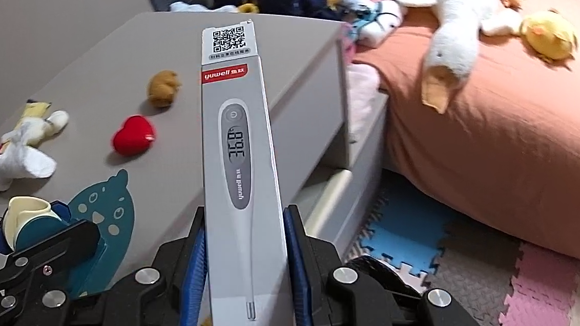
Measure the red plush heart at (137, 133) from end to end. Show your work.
True span ≈ 4.5 cm
Edge pixels: (121, 154), (148, 120)
Span in the image = √((148 - 121)² + (154 - 120)²) = 43 px
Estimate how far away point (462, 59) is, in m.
0.597
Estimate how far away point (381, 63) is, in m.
0.754
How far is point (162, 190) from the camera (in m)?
0.273
